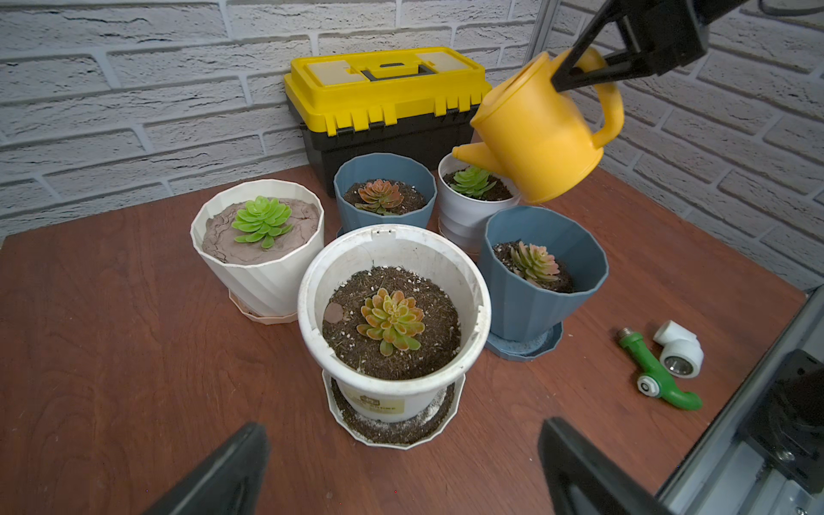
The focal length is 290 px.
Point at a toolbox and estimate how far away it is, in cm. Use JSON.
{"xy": [390, 101], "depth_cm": 47.9}
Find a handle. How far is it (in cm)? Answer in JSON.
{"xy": [590, 61], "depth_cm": 27.4}
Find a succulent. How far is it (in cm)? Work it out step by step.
Pixel: (393, 317)
Edge pixels: (364, 317), (423, 330)
Apparent size = √((423 - 364)² + (330 - 317)²) = 60 px
Actual size ≈ 5.7 cm
Depth = focal length × actual size / apparent size = 290 × 5.7 / 60 = 27.6 cm
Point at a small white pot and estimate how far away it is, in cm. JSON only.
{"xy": [410, 247], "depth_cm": 31.4}
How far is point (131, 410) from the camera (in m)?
0.306
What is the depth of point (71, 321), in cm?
36.3
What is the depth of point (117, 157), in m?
0.482
